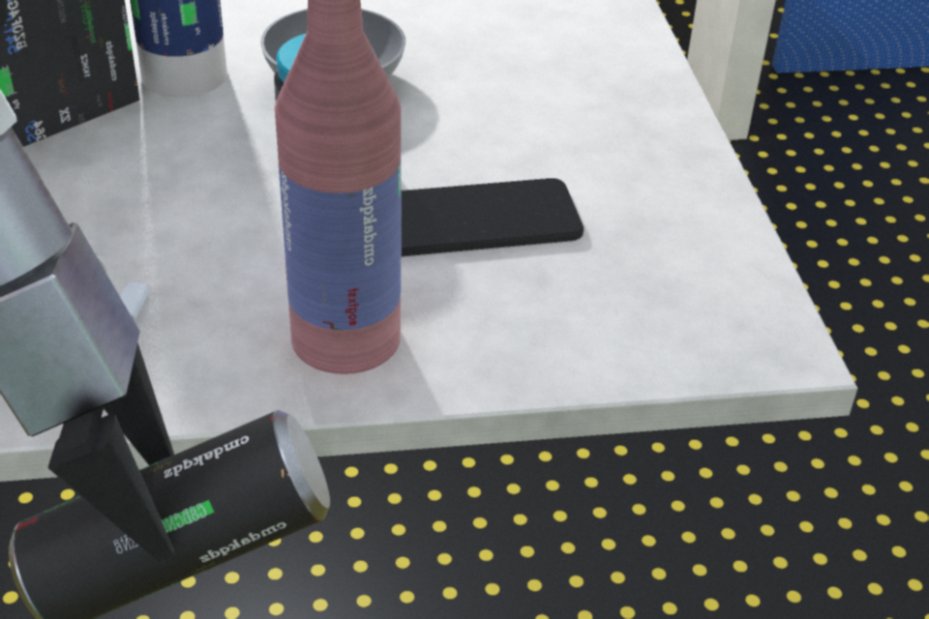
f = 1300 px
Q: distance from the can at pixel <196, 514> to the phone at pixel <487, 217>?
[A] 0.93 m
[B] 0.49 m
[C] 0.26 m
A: B
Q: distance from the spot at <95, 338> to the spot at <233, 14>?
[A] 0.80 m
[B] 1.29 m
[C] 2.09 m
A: A
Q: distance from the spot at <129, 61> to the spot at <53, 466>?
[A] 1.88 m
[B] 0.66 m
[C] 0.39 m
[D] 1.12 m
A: B
